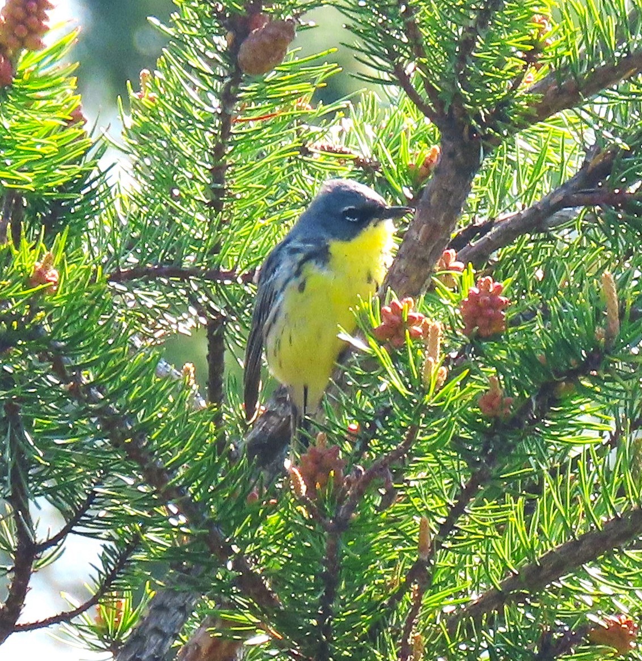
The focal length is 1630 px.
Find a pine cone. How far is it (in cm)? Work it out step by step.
Pixel: (266, 47)
Edge pixels: (242, 71), (293, 20)
Size in pixels = √((293 − 242)² + (71 − 20)²) = 72 px
True size ≈ 2.4 cm
Depth = focal length × true size / size in pixels = 1630 × 2.4 / 72 = 54.3 cm
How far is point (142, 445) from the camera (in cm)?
49.4
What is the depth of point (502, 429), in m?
0.486
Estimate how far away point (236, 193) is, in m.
0.598
